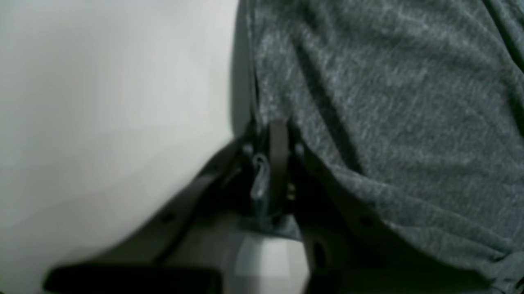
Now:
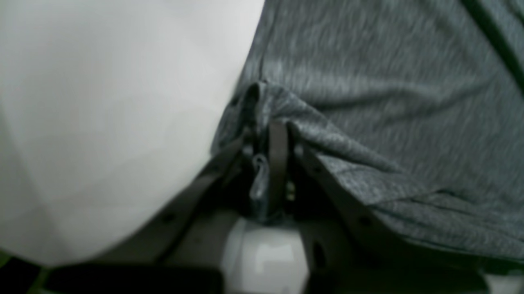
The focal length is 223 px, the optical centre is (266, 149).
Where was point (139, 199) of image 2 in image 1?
[11, 220]
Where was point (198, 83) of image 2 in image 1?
[120, 42]
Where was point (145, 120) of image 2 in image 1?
[23, 93]
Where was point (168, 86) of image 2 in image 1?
[66, 40]
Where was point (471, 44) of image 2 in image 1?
[483, 38]
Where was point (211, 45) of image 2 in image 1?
out of view
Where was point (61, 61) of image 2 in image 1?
out of view
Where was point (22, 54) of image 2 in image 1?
out of view
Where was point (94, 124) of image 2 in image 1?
out of view
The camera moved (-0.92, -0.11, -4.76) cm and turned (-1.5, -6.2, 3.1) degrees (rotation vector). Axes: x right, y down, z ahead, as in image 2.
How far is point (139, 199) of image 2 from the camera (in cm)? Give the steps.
Match in image 1: (11, 220)
Lens distortion: too large to triangulate
Estimated depth: about 15.0 cm
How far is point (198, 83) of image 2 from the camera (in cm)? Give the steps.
Match in image 1: (120, 42)
Lens distortion: small
Corrected for the turn = (120, 42) rotated by (1.5, 6.2, -3.1) degrees = (146, 49)
Parallax in x = 146 - 198 = -52 px
Pixels from centre = 146 - 266 = -120 px
Depth = (focal length * move right - pixels from centre * move ahead) / parallax = (223 * (-0.92) - (-120) * (-4.76)) / (-52) = (-205.16 - 571.2) / (-52) = -776.36 / (-52) = 14.9 cm
